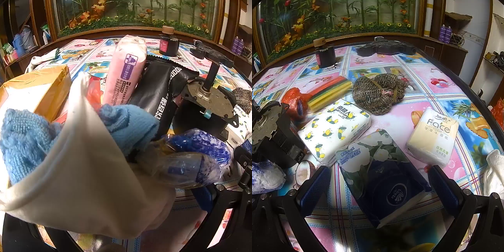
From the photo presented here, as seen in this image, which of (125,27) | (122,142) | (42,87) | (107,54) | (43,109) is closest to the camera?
(122,142)

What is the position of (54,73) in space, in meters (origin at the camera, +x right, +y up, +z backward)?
(-0.132, 0.097, -0.178)

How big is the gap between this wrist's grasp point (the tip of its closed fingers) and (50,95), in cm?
13.5

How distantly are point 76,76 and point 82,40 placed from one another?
38.8 centimetres

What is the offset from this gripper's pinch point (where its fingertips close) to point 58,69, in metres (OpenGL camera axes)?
(-0.126, 0.136, -0.041)

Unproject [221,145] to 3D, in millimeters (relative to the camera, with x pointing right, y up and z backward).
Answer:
(61, -13, -58)

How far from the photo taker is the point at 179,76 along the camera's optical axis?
0.092m

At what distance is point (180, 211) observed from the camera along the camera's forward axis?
0.081 metres

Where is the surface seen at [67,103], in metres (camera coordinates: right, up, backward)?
(-0.095, 0.037, -0.176)

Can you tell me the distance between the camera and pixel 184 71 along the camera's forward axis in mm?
90

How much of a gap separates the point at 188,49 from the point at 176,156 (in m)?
0.503

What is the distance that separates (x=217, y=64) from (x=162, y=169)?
9.5 cm

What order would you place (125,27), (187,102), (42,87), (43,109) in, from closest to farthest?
(187,102)
(43,109)
(42,87)
(125,27)

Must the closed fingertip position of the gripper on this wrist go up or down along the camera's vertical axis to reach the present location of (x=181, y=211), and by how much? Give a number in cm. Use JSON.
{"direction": "down", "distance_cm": 4.3}

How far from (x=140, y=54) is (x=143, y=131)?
0.161 ft

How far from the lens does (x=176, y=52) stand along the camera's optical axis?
0.280m

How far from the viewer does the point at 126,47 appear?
0.221ft

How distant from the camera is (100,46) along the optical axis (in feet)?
1.211

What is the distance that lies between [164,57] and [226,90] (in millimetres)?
239

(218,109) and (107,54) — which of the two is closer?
(218,109)

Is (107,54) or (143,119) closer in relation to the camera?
(143,119)

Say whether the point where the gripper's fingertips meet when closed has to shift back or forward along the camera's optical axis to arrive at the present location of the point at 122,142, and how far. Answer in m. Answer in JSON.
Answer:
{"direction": "back", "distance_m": 0.067}

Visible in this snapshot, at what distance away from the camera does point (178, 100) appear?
10.2 cm

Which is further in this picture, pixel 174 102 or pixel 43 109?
pixel 43 109

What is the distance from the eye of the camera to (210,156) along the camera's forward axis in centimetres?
5.7

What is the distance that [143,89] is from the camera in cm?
9.5

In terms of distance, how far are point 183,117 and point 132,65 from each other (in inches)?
2.73
